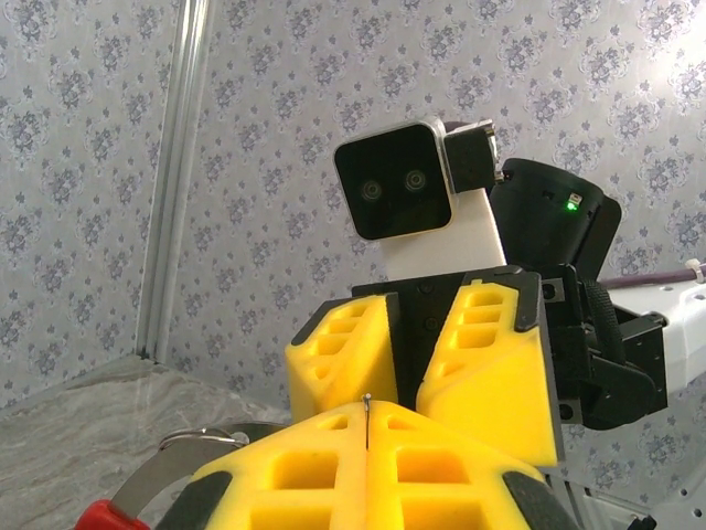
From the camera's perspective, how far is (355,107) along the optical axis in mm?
702

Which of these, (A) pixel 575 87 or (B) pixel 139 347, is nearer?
(A) pixel 575 87

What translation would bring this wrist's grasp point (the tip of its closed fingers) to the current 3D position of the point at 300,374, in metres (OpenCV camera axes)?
(-0.017, -0.006, 0.024)

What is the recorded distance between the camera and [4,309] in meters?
0.56

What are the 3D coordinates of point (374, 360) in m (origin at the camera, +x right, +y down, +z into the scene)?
(0.005, 0.030, 0.137)

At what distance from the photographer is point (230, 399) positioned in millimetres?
702

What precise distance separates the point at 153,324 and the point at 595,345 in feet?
2.58

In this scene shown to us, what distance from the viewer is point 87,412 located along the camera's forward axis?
591 millimetres

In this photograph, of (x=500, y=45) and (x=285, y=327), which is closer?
(x=500, y=45)

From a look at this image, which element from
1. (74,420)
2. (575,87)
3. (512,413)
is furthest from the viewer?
(575,87)

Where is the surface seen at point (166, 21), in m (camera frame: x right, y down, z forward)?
(-0.314, -0.399, 0.700)

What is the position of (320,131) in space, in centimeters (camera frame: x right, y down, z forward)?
(-6.3, -22.3, 72.2)

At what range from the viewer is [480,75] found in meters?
0.65

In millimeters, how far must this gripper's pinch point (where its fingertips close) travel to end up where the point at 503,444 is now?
33

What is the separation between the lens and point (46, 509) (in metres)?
0.43

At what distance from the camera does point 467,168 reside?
0.16 metres

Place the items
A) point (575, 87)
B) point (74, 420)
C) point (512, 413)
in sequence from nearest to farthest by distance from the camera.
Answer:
1. point (512, 413)
2. point (74, 420)
3. point (575, 87)

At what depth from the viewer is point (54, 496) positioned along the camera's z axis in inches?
17.64

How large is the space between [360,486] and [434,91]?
68.9 centimetres

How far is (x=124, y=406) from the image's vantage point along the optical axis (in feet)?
2.03

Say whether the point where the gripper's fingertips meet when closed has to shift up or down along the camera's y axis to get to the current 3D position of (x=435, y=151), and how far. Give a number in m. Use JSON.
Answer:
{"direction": "up", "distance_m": 0.078}

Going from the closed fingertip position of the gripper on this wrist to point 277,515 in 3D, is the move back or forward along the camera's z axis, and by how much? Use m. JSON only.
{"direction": "back", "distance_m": 0.034}

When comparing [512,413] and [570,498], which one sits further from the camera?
[570,498]

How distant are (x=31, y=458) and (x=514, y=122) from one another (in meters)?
0.77

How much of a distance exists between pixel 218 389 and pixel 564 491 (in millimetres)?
566

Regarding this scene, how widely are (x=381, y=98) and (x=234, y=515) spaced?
0.70 meters

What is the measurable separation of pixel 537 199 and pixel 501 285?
0.335ft
